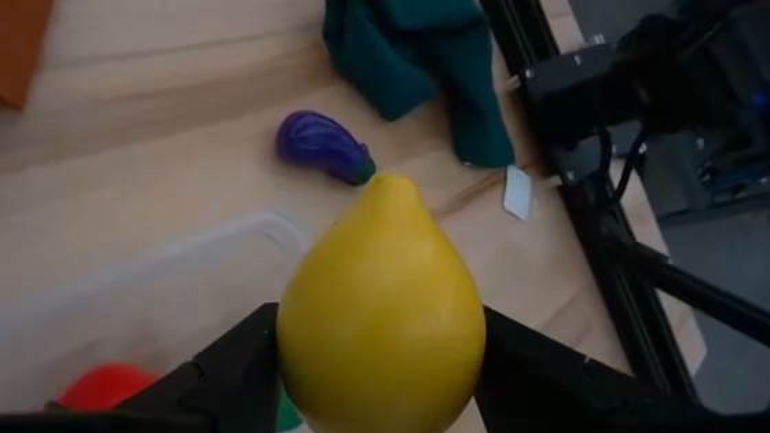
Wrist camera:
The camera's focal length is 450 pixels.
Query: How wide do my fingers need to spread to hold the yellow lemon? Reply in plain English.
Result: It's about 4.3 cm across.
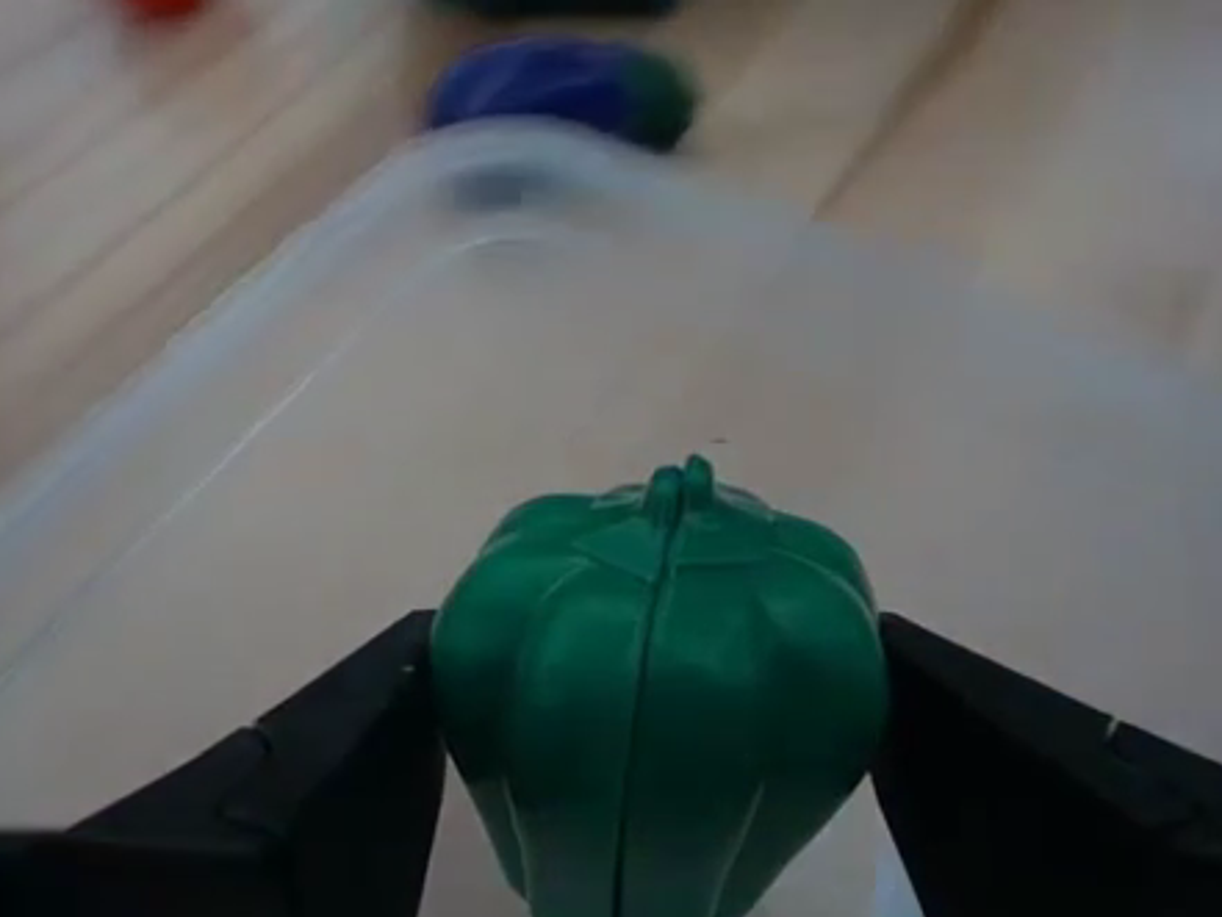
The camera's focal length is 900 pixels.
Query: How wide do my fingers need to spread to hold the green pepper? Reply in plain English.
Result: It's about 4.4 cm across.
